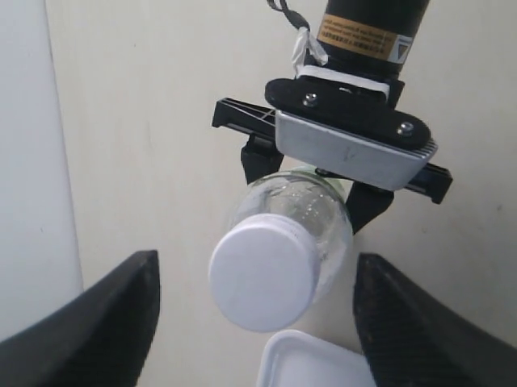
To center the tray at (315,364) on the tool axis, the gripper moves 5.0 cm right and 21.1 cm down.
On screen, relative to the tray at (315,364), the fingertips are higher.
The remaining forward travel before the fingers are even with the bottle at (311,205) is 6.7 cm.
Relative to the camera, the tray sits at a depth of 35.8 cm.
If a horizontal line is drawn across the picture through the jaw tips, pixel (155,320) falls below it.
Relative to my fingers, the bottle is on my right.
